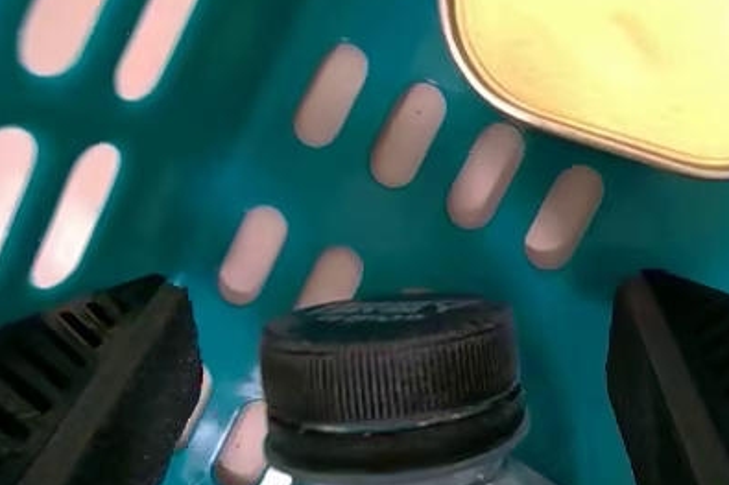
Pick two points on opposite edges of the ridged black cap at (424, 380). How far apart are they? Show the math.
Actual size ≈ 3.6 cm
Endpoints: (264, 398), (517, 370)
Size in pixels = √((517 - 264)² + (398 - 370)²) = 255 px
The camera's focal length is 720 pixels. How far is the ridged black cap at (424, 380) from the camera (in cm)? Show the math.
Distance from the camera = focal length × actual size / size in pixels = 720 × 3.6 / 255 = 10.2 cm
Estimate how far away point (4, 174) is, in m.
0.096
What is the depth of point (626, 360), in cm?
11.2
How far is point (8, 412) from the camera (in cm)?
8.4
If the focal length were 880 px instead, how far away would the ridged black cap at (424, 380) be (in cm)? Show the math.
Distance from the camera = focal length × actual size / size in pixels = 880 × 3.6 / 255 = 12.4 cm
